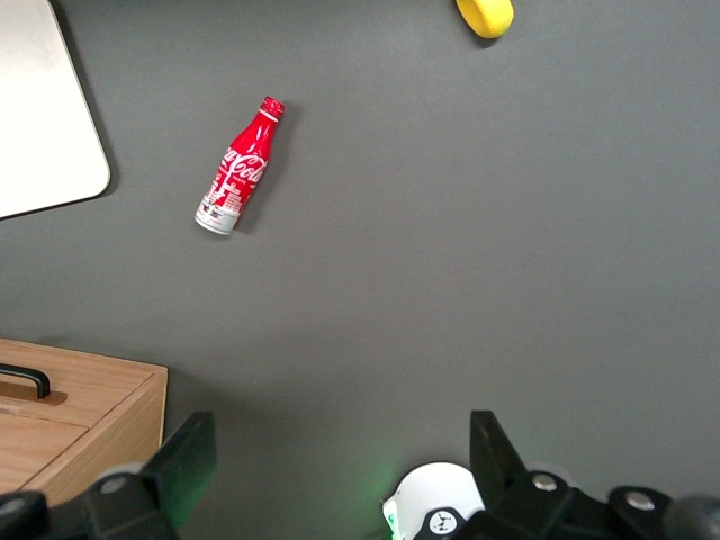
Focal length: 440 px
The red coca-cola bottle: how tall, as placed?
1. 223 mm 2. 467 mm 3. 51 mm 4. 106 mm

3

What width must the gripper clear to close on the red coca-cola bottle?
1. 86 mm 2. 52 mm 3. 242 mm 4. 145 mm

2

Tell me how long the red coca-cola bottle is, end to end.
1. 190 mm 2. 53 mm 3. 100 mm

1

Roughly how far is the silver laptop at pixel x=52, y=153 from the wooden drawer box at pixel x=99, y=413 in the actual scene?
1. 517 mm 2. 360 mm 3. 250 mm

2

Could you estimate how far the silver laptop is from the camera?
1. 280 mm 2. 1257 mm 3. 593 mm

3

